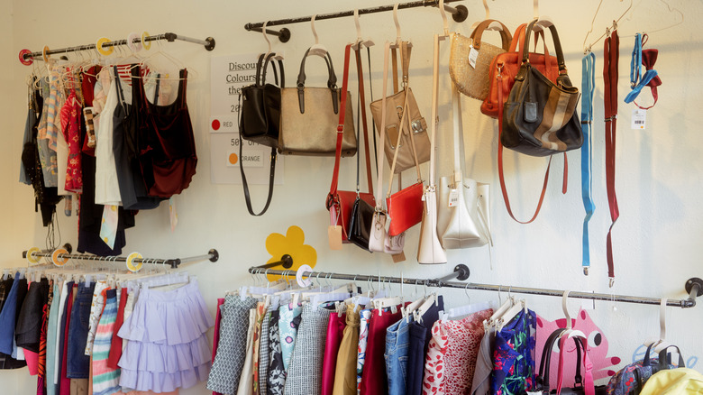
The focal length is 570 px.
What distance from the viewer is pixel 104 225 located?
293cm

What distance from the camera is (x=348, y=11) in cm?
255

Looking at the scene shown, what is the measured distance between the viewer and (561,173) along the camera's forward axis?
89.4 inches

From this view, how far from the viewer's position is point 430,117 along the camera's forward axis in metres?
2.51

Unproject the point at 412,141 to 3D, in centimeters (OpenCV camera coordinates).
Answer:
(24, -22, 226)

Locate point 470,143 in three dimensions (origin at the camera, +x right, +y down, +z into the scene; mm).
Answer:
(510, -229, 2432)

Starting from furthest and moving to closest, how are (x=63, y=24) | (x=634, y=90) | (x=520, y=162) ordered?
1. (x=63, y=24)
2. (x=520, y=162)
3. (x=634, y=90)

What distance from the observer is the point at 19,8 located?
3.71 metres

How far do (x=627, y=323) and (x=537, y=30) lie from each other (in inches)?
45.2

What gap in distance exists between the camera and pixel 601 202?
2199 mm

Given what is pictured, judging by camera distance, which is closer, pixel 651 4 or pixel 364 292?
pixel 651 4

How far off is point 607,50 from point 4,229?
3.70m

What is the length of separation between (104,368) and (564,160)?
229 centimetres

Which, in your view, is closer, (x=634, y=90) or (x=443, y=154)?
(x=634, y=90)

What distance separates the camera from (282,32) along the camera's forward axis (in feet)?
9.21

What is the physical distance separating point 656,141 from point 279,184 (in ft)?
5.50

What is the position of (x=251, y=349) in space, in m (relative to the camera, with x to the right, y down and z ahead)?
(-0.41, 0.62, 2.32)

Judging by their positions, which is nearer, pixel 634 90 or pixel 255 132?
pixel 634 90

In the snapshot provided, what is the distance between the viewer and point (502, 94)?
1955 millimetres

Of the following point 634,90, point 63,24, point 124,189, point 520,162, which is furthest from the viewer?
point 63,24

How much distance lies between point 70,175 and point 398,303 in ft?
6.18

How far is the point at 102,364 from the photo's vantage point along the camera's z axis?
8.97 feet

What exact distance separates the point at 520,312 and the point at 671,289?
1.96 ft
